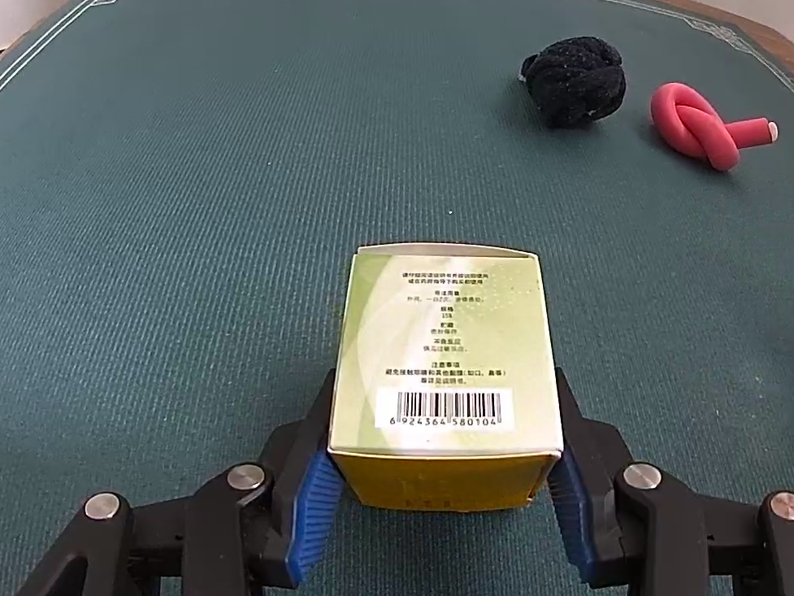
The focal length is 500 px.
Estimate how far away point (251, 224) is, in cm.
17.8
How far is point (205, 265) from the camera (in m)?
0.16
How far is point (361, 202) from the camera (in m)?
0.20
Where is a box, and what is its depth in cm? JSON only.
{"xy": [446, 418], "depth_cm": 9.0}
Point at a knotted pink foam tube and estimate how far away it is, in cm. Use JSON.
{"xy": [685, 117], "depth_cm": 25.0}
